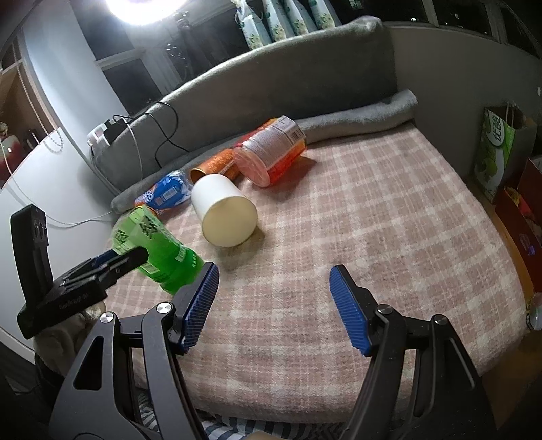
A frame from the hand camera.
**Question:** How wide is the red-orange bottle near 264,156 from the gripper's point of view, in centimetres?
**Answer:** 7.4 centimetres.

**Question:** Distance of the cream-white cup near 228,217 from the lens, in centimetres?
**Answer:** 24.9 centimetres.

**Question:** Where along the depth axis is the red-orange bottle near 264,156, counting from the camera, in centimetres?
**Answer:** 28.0 centimetres.

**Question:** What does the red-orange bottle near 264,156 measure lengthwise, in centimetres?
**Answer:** 11.7 centimetres.

